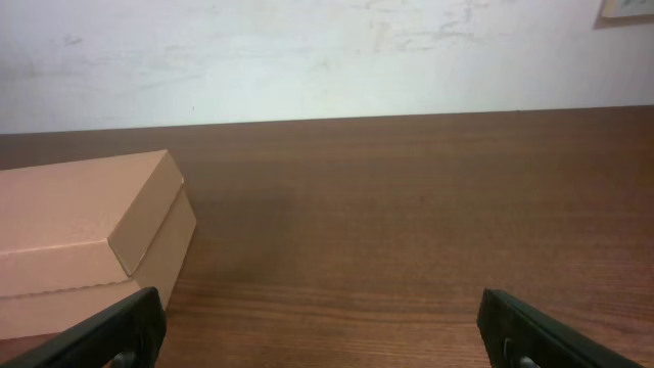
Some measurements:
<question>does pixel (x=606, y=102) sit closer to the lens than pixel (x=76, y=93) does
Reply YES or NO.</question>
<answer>YES.</answer>
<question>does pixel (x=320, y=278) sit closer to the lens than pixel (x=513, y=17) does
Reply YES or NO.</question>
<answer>YES.</answer>
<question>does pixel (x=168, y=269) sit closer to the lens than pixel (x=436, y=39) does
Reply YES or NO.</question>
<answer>YES.</answer>
